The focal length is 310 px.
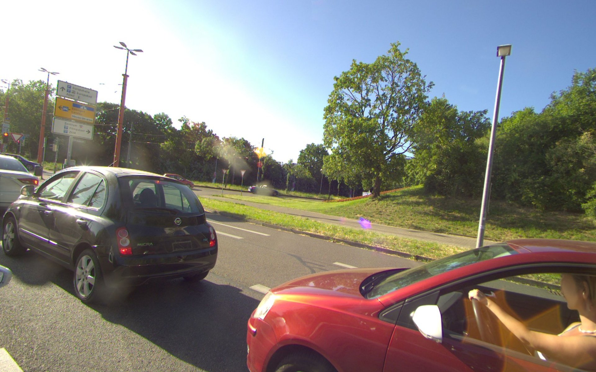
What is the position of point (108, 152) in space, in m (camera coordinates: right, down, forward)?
(-39.25, -8.37, 62.99)

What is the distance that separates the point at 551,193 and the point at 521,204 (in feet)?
4.66

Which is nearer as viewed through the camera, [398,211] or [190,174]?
[398,211]

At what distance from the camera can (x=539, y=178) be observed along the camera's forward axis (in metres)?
17.5

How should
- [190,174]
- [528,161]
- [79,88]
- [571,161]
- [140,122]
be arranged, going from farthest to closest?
[190,174], [140,122], [79,88], [528,161], [571,161]

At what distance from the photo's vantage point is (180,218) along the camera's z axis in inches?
155

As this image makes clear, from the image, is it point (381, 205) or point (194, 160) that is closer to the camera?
point (381, 205)

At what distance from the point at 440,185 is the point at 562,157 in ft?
21.7

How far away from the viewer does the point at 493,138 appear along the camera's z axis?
924 centimetres

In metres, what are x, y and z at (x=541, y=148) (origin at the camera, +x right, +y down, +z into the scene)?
(15.20, -2.77, 19.20)

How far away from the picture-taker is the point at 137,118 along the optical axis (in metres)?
63.8

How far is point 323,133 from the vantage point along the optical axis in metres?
22.4

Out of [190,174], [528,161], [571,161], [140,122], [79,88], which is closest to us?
[571,161]

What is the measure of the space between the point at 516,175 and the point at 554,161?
1870mm

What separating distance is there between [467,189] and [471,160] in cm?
187

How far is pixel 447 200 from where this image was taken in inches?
802

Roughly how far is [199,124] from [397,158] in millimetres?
68711

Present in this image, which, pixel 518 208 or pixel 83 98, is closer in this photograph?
pixel 518 208

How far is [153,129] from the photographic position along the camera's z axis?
6491 centimetres

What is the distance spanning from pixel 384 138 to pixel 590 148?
1053 cm

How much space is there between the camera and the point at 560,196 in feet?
54.3

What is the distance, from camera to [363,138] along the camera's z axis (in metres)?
19.5

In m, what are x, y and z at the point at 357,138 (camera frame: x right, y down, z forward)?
(3.70, -3.46, 19.59)
